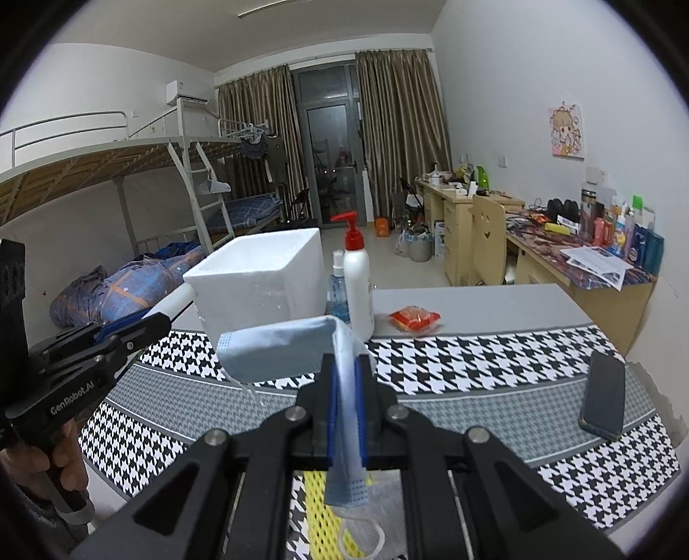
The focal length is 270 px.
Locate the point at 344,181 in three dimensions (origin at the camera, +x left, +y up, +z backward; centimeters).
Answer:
(0.9, 166.2, -367.9)

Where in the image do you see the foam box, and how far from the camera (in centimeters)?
(267, 280), 31.1 centimeters

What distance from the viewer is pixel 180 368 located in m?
0.391

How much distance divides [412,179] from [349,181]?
925mm

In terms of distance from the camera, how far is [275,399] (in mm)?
326

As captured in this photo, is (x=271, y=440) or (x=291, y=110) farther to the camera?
(x=291, y=110)

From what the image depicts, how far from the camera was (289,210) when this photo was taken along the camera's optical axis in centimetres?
374.1

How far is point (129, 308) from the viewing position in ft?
3.278

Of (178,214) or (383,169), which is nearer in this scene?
(178,214)

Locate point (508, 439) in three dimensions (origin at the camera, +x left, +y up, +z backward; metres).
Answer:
(-0.182, -0.162, -0.219)

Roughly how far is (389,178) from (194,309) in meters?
3.412

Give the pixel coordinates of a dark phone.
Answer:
[603,401]

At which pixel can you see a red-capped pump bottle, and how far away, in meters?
(358, 280), 0.366 meters

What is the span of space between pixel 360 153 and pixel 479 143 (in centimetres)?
184.9

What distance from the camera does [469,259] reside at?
1733 mm

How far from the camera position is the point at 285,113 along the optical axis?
3076mm

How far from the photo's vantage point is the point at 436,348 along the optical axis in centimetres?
37.7

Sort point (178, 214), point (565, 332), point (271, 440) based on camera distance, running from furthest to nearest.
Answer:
point (178, 214) > point (565, 332) > point (271, 440)

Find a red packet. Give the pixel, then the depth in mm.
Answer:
(414, 319), 412 mm

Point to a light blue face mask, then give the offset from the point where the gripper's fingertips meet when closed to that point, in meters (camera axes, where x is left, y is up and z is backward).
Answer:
(280, 349), offset (0.036, 0.006, -0.009)

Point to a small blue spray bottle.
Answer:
[338,289]

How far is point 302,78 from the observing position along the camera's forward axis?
2926mm

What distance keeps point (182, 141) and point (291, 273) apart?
197.8cm
